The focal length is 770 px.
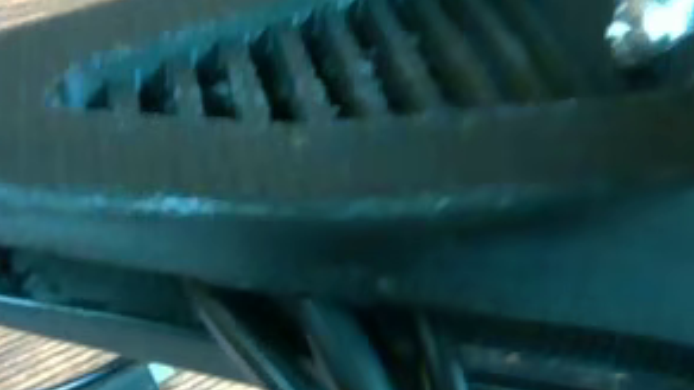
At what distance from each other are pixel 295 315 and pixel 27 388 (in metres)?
0.194

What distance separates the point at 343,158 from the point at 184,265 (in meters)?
0.015

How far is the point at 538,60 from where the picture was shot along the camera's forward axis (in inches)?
2.82

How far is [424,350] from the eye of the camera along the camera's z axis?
68 mm

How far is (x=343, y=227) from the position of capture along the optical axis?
0.056m

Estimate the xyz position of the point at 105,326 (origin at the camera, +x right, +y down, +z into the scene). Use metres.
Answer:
(-0.020, 0.011, 0.070)

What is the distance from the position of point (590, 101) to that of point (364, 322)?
27 millimetres

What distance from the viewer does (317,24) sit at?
2.98 inches

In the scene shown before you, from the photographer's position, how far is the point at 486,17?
0.077m

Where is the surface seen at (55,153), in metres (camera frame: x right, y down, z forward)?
(-0.021, -0.003, 0.062)

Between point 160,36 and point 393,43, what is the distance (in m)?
0.021

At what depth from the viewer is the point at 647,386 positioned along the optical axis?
2.69 inches

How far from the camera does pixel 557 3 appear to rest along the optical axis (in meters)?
0.072

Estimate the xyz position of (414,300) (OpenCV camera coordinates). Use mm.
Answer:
(5, 8, 60)

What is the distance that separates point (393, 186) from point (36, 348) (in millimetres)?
211

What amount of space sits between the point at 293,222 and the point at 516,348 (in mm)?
26

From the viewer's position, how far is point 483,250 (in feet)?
0.181

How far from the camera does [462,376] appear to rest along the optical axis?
0.223ft
